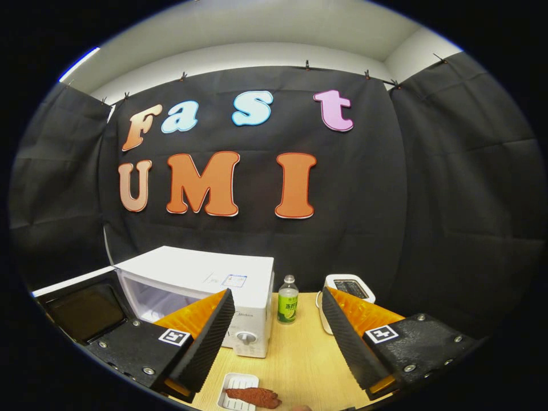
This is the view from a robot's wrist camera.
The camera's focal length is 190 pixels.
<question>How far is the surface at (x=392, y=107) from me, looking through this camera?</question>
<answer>73.7 cm.</answer>
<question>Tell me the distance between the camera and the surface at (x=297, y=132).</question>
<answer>72.7 cm.</answer>
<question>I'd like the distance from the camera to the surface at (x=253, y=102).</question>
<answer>73.0 cm.</answer>
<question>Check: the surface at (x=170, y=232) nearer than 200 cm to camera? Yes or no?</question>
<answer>Yes.</answer>
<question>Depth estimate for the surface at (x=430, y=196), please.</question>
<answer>59.8 cm.</answer>
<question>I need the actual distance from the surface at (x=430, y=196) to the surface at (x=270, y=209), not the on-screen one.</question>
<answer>72.8 cm.</answer>
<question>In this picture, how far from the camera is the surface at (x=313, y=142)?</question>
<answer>72.8 cm.</answer>
